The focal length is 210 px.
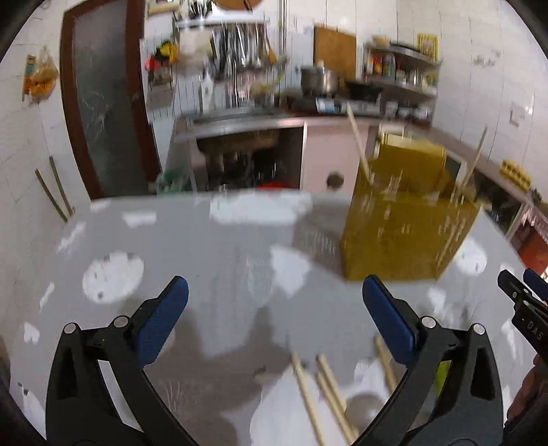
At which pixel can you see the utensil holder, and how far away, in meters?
(408,223), 0.180 meters

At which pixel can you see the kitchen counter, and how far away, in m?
[240, 120], 0.904 m

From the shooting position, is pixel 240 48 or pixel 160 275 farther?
pixel 240 48

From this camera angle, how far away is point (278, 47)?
43.59 inches

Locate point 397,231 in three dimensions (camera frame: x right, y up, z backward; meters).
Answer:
(0.125, -0.013, -0.188)

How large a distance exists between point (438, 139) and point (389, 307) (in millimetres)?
1522

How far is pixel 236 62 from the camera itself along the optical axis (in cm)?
101.4

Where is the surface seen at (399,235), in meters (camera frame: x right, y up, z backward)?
(0.129, -0.017, -0.190)

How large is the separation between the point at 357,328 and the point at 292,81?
156.3 centimetres

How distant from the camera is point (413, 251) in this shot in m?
0.202

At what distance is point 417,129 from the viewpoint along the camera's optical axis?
1.159 metres

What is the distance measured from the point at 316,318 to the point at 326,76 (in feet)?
4.117

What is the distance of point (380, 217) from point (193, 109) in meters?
1.378

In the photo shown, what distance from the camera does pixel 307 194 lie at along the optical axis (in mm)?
396

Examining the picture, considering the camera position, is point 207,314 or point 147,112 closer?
point 207,314

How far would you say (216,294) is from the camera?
230 millimetres

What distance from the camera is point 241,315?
0.693 ft

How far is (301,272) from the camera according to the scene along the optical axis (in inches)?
10.19

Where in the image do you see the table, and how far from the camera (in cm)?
(206, 247), 28.7 cm

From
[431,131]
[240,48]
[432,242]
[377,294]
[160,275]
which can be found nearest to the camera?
[377,294]
